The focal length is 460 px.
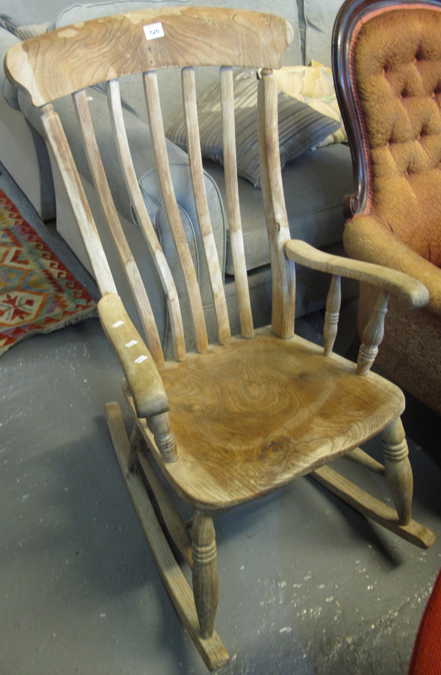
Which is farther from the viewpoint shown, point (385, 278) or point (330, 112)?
point (330, 112)

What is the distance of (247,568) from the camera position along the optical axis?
3.22 ft

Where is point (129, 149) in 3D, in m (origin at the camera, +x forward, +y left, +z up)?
(1.02, 0.20, 0.41)

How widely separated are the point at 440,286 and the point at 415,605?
64cm

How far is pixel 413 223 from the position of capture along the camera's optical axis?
1197mm

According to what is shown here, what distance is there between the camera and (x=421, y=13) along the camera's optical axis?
1.16 meters

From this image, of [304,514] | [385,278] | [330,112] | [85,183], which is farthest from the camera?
[330,112]

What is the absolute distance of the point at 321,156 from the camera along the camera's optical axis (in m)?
1.54

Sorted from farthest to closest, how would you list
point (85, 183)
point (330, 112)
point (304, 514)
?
point (330, 112) → point (85, 183) → point (304, 514)

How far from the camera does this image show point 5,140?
237 cm

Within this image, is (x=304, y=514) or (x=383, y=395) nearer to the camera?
(x=383, y=395)

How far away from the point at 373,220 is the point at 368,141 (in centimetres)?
20

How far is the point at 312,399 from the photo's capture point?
825mm

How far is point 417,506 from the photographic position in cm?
108

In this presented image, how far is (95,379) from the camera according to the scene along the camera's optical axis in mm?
1423

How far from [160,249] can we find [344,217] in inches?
28.8

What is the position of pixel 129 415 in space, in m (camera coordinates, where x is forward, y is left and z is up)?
(1.33, 0.26, -0.22)

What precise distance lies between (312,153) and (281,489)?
3.58 feet

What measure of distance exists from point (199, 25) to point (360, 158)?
517mm

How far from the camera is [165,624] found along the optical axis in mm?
896

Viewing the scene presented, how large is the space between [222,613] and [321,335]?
92 centimetres

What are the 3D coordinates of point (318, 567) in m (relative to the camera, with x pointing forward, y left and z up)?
(0.98, -0.21, -0.49)

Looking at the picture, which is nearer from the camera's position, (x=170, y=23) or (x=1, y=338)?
(x=170, y=23)
